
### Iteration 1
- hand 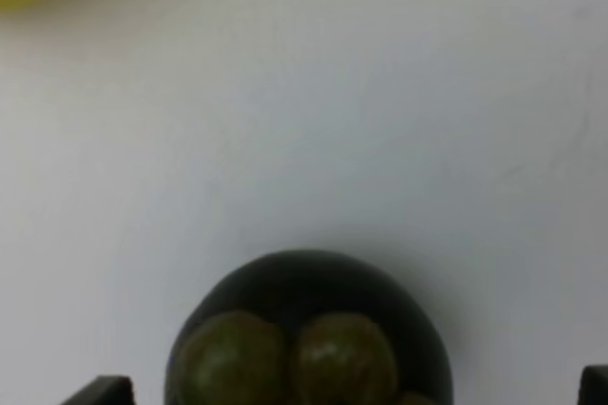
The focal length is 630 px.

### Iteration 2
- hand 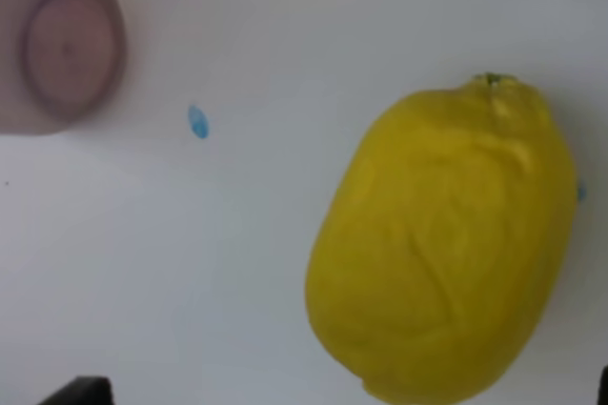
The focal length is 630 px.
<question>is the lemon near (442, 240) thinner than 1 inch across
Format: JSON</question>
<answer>{"value": false}</answer>
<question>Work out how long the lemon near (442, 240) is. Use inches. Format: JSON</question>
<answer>{"value_in": 3.4}</answer>
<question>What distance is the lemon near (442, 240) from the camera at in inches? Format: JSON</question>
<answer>{"value_in": 5.7}</answer>
